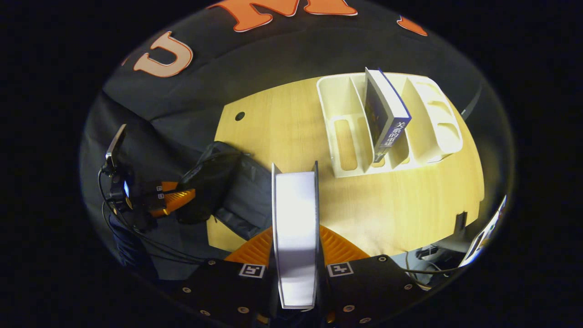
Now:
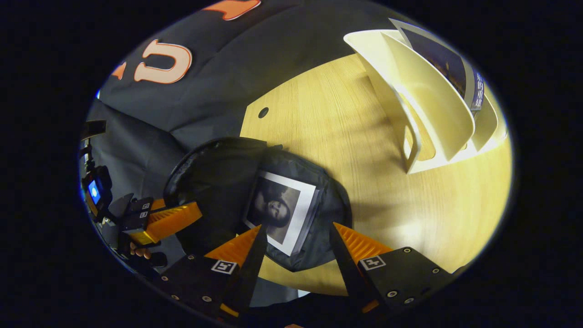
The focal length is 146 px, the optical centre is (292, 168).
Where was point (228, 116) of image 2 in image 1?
[206, 112]
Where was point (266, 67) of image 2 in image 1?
[251, 78]
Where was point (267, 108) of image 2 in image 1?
[243, 113]
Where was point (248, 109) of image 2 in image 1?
[226, 108]
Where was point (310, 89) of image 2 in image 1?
[281, 103]
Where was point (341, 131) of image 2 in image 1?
[298, 143]
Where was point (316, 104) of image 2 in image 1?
[284, 118]
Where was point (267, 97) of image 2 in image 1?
[244, 101]
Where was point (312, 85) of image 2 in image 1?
[284, 100]
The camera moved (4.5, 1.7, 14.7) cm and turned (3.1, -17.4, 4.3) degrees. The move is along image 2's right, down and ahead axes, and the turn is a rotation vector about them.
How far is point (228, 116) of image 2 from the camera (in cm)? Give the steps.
Same point in image 1: (206, 112)
Lens distortion: too large to triangulate
Depth ≈ 71.5 cm
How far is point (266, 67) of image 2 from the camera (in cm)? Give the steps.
Same point in image 1: (251, 78)
Lens distortion: too large to triangulate
Depth ≈ 40.6 cm
